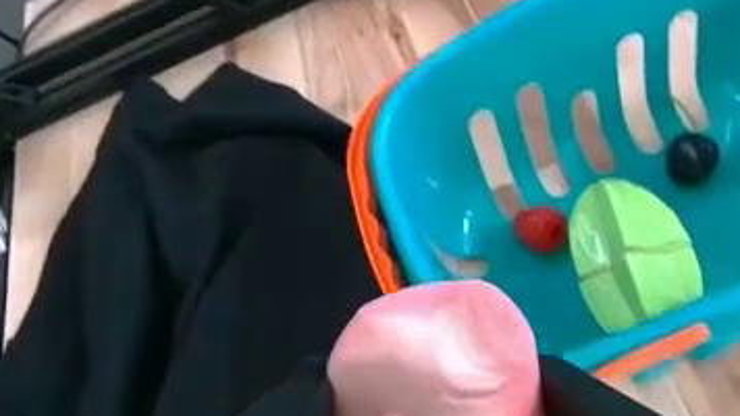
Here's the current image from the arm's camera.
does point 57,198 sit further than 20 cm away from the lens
yes

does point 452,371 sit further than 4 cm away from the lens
yes

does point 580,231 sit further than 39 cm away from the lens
no

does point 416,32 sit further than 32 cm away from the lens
yes

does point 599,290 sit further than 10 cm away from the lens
yes

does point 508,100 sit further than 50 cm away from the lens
no

